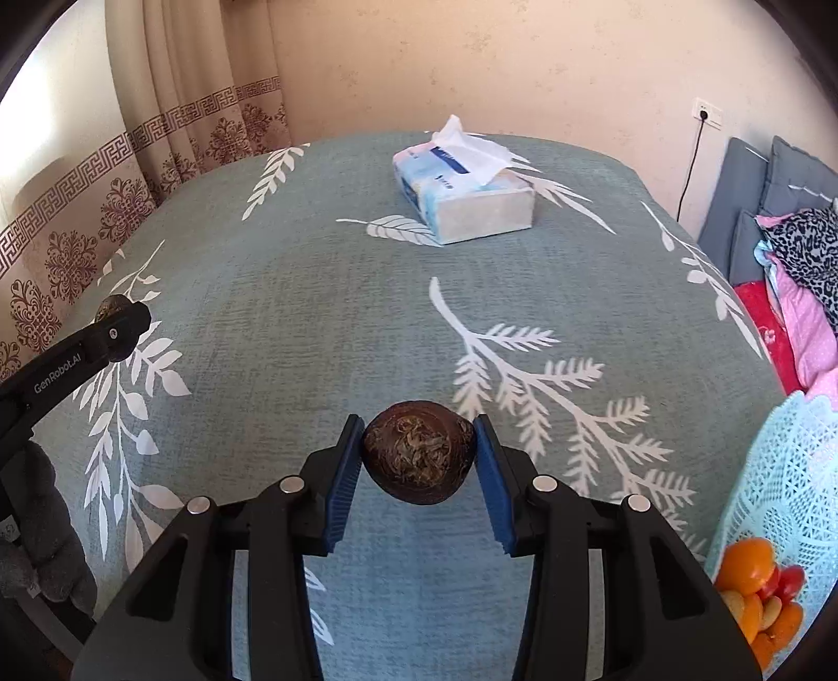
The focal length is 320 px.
Operator: Am I right that the round brown fruit is wider than 3.5 inches? Answer in JSON.
Robot: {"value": false}
Operator: camera to the round brown fruit distance pls
Use inches. Answer in JSON.
Robot: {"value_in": 3.8}
